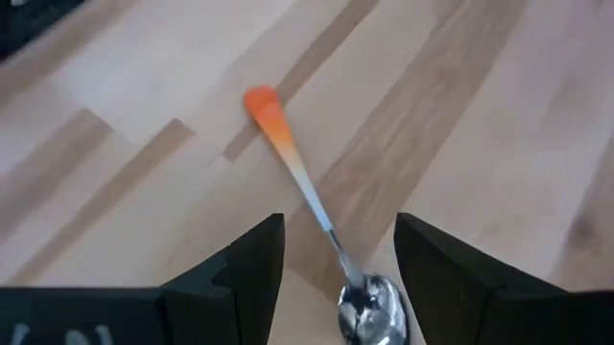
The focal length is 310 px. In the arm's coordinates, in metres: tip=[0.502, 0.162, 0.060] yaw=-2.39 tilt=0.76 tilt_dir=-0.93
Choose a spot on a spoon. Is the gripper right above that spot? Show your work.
Spoon: pixel (371, 314)
Going straight down, the gripper lands at: (323, 248)
Offset right in the picture: about 0.021 m
Offset up in the picture: about -0.029 m
Picture right, in the arm's axes = (cos(yaw), sin(yaw)) = (cos(-2.39), sin(-2.39)) = (-0.731, -0.683)
Picture up, in the arm's axes = (-sin(yaw), cos(yaw)) = (0.683, -0.731)
Move = offset right * picture right + offset up * picture up = 0.021 * (-0.731, -0.683) + (-0.029) * (0.683, -0.731) = (-0.035, 0.007) m
Target = tip + move = (0.502, 0.162) + (-0.035, 0.007) = (0.467, 0.169) m
Length of the move = sqrt((-0.035)^2 + 0.007^2) = 0.036 m
Lined up (within 0.02 m)? 0.036 >= 0.02, so no
